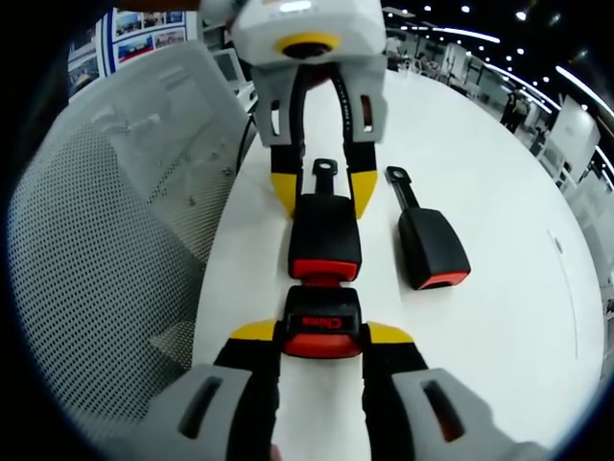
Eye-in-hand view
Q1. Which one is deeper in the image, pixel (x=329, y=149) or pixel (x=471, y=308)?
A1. pixel (x=329, y=149)

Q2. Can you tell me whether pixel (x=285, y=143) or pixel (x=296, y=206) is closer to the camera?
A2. pixel (x=285, y=143)

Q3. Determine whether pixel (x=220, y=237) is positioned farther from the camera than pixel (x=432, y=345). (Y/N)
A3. Y

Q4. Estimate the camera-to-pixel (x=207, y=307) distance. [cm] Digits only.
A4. 13.7

